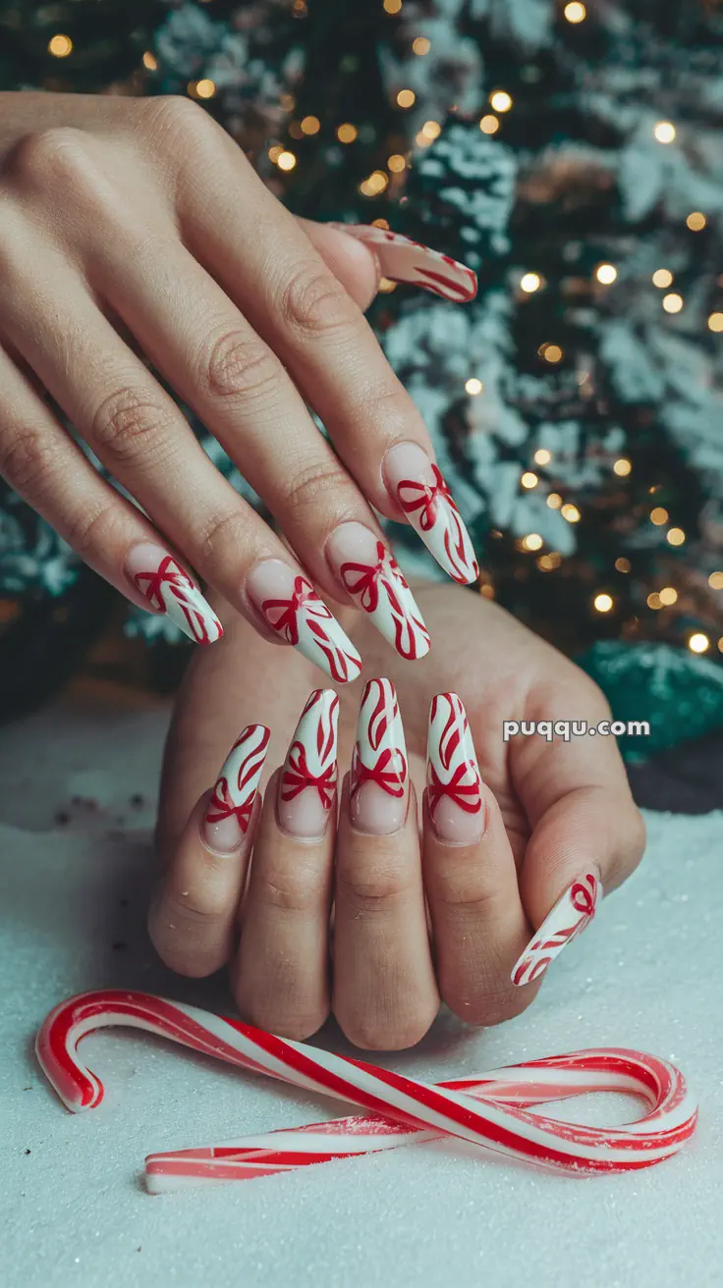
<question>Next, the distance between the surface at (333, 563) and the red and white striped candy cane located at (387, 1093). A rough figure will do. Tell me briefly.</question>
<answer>Around 10 cm.</answer>
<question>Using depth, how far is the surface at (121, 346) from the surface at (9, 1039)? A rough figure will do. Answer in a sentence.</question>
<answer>It's about 14 cm.</answer>
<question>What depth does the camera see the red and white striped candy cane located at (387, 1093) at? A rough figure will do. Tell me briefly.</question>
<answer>32 cm from the camera.</answer>
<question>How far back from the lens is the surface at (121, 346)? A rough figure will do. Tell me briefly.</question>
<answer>Estimated at 34 cm.</answer>
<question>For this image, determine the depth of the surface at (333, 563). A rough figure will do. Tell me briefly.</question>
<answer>About 34 cm.</answer>
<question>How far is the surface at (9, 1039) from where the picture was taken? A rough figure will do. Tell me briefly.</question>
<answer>Approximately 35 cm.</answer>
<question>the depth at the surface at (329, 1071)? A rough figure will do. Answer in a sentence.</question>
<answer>Its depth is about 33 cm.</answer>
